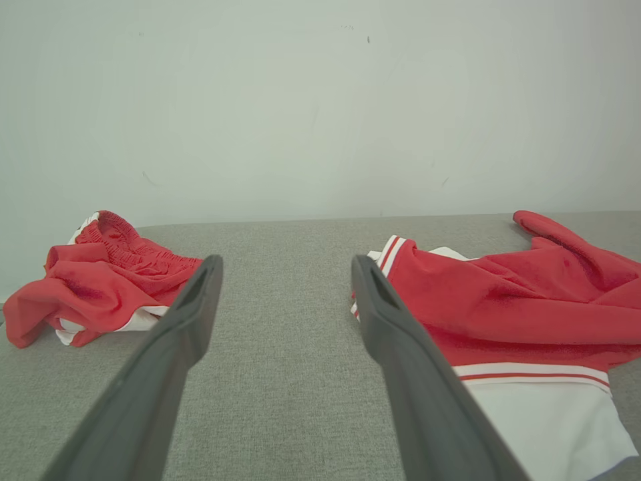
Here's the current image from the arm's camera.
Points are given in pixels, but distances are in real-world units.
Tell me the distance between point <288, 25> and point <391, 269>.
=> 41.1 cm
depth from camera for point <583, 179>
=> 68.7 cm
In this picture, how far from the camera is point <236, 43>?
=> 47.5 cm
